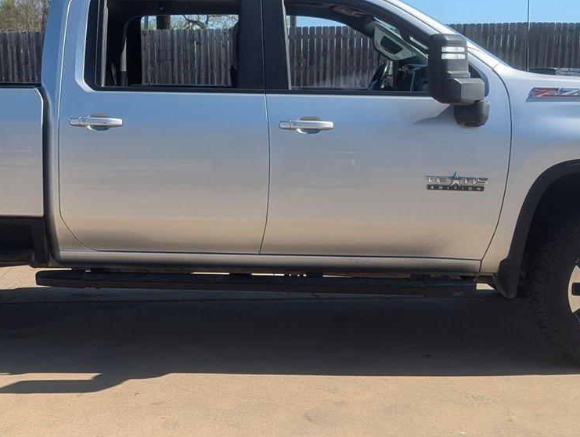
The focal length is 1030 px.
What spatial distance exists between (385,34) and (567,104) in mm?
1022

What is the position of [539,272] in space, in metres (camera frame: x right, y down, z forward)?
(1.25, 0.27, 5.31)

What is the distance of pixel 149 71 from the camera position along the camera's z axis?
21.0ft

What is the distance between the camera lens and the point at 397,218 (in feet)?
17.0

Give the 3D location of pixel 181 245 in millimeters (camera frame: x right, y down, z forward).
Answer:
(-559, 139, 5276)

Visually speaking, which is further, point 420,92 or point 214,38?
point 214,38

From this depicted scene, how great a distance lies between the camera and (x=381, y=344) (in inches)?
233

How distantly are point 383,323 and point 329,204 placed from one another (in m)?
1.50

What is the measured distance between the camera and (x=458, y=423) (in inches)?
183

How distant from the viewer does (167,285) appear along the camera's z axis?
5.21 m

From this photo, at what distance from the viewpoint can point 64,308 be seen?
6626mm

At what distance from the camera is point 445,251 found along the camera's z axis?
528 cm

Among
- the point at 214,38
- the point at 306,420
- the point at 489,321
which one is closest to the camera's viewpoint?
the point at 306,420

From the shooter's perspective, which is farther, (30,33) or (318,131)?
(30,33)

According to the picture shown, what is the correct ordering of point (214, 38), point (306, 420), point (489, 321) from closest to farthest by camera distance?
point (306, 420), point (489, 321), point (214, 38)

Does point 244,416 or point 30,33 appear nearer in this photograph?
point 244,416

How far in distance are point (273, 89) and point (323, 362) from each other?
1483 mm

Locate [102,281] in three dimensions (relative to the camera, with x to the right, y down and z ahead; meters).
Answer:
(-0.97, 0.32, 5.24)

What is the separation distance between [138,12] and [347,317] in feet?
7.56

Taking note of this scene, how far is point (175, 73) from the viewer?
18476mm

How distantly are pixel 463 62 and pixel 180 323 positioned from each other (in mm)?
2470

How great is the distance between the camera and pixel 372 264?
5306 millimetres

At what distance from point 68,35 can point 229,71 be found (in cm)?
89
